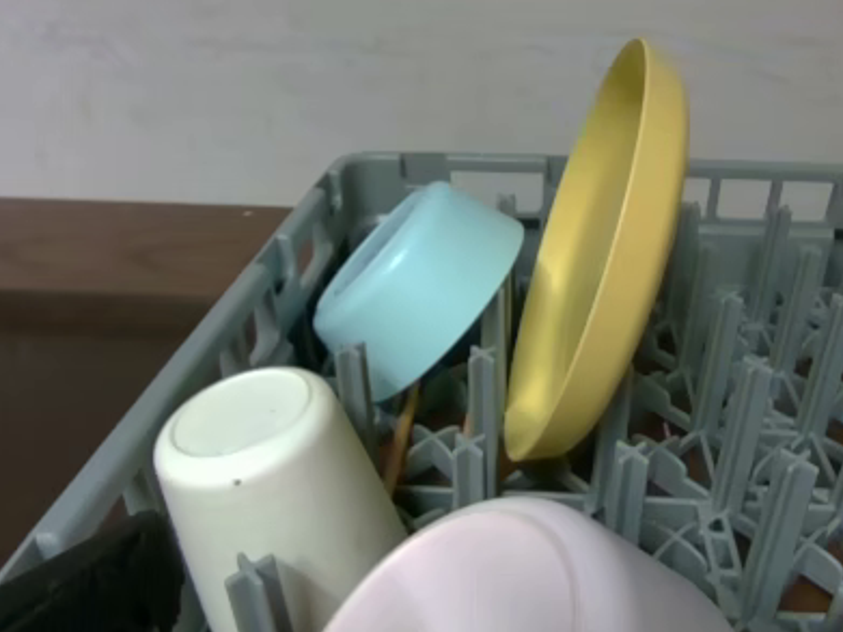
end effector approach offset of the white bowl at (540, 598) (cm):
4.3
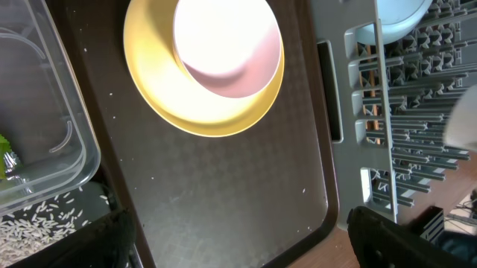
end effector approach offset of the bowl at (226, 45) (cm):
23.3
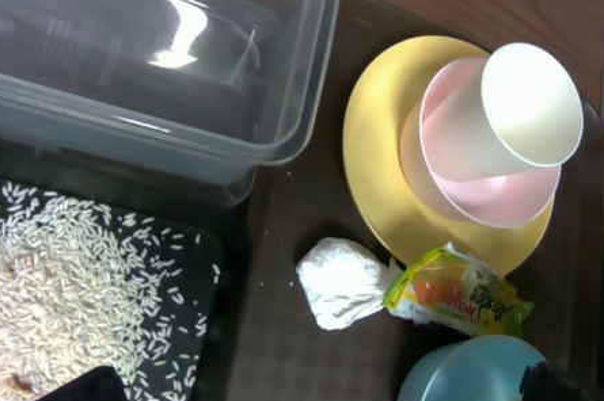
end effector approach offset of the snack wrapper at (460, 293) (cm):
17.0
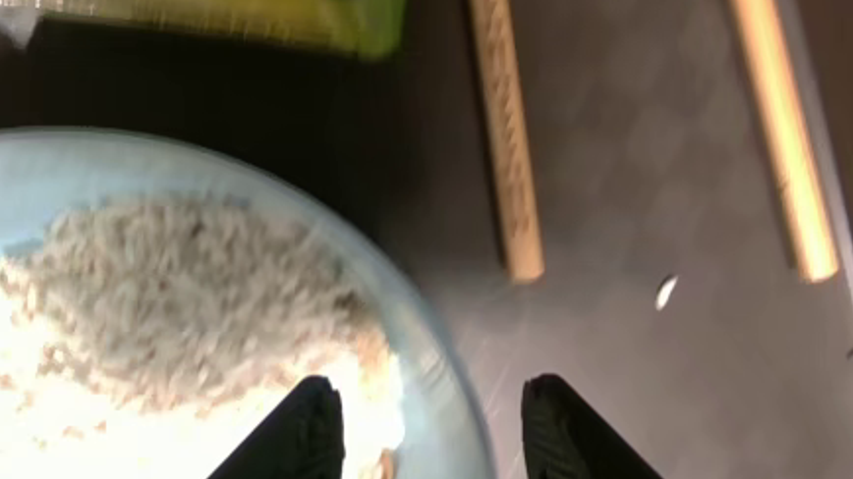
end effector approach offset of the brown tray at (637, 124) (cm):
5.8
